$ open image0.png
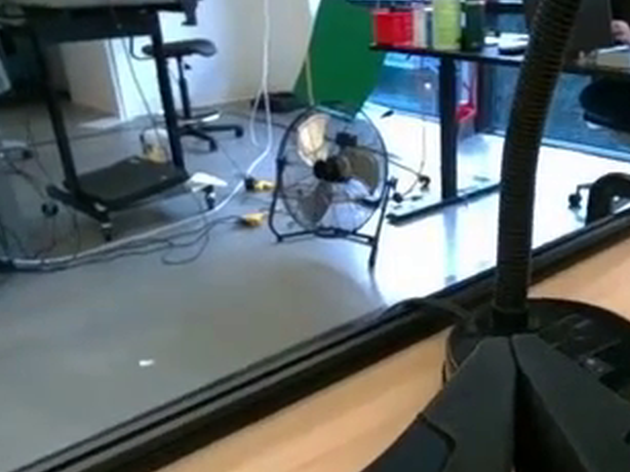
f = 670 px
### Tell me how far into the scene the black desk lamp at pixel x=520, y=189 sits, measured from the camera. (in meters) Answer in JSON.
{"estimate_m": 0.36}

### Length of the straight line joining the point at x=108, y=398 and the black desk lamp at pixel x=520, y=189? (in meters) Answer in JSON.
{"estimate_m": 1.77}

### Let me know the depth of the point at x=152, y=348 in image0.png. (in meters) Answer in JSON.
{"estimate_m": 2.18}

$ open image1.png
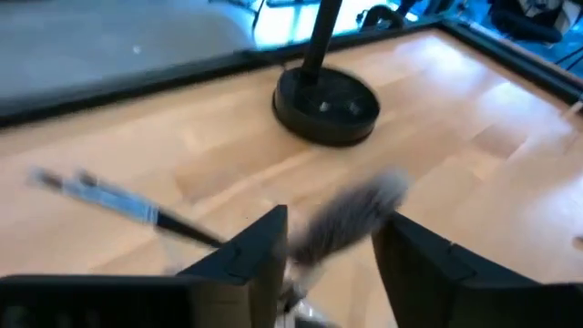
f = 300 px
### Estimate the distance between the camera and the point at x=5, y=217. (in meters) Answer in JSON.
{"estimate_m": 0.20}

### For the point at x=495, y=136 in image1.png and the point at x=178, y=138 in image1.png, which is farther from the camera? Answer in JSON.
{"estimate": "point at x=495, y=136 in image1.png"}

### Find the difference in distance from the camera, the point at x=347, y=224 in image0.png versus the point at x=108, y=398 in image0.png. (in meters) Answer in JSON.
{"estimate_m": 0.90}

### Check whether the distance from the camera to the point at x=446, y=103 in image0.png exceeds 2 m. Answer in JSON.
{"estimate": true}

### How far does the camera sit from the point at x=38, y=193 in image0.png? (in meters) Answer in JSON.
{"estimate_m": 3.45}

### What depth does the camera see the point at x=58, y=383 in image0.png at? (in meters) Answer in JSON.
{"estimate_m": 2.04}

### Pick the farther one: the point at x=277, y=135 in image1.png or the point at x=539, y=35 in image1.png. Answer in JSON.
{"estimate": "point at x=539, y=35 in image1.png"}

